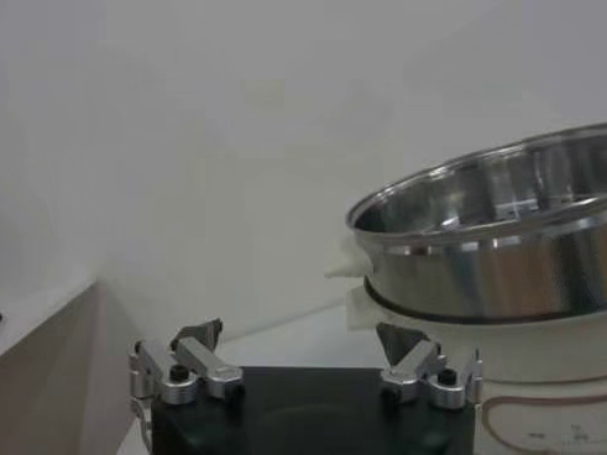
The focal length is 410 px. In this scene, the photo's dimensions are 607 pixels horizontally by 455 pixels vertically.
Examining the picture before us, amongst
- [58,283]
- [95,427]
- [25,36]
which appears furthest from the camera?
[95,427]

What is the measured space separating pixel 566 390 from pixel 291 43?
58.9cm

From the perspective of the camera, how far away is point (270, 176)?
0.704 metres

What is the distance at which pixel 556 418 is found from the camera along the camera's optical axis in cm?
30.8

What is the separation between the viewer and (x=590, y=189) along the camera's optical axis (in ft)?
1.484

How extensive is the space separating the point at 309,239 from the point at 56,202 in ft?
1.477

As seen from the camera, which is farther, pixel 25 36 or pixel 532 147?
pixel 25 36

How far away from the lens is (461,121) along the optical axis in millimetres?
702

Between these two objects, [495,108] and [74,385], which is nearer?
[495,108]

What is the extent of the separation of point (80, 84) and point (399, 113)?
20.97 inches

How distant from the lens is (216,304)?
0.743m

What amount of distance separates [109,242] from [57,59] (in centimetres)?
31.3

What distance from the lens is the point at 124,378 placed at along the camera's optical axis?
2.502ft

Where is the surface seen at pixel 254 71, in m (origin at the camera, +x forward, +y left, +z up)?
(0.668, 0.082, 0.256)

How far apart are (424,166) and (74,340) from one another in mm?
715

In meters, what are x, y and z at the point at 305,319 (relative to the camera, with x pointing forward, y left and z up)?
(0.743, -0.004, -0.168)

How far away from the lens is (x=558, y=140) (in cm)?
46.2

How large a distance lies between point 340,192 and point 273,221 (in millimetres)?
128

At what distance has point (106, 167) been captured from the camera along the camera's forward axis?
2.249ft

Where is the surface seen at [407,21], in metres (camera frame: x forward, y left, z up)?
(0.662, -0.165, 0.328)

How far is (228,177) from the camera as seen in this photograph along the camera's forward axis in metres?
0.700

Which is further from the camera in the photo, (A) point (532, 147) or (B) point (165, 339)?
(B) point (165, 339)

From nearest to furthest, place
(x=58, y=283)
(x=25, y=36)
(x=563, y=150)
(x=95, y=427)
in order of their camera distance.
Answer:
(x=563, y=150) → (x=25, y=36) → (x=58, y=283) → (x=95, y=427)
